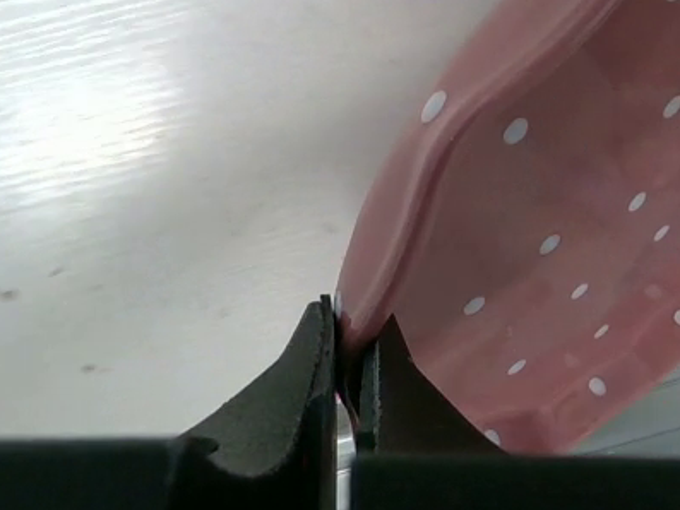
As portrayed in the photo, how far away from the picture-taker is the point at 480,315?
0.176m

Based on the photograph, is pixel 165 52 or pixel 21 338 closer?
pixel 165 52

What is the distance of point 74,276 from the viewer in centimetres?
23.6

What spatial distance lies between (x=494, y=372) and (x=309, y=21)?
119 mm

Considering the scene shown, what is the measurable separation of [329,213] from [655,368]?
0.128m

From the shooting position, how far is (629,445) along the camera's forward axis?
0.290 m

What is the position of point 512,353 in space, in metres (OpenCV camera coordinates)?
(0.052, 0.029, 0.198)

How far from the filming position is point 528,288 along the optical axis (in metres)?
0.183

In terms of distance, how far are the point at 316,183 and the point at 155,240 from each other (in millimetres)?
58

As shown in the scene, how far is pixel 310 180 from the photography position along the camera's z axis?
0.224m

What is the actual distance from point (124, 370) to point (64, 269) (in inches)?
1.80

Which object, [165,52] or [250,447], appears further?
[165,52]

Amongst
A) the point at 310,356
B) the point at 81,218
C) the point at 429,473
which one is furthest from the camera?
the point at 81,218

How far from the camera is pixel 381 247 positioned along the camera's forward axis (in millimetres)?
121

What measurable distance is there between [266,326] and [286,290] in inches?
0.67

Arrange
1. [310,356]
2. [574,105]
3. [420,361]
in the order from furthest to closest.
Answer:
[420,361] > [574,105] > [310,356]

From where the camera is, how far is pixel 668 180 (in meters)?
0.191

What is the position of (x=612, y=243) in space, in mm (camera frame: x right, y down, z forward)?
(81, -3, 195)

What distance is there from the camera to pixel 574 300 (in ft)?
0.660

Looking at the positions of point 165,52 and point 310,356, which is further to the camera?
point 165,52

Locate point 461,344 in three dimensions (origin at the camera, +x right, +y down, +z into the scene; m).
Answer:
(0.033, 0.024, 0.179)

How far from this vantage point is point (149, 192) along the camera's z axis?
0.223 m
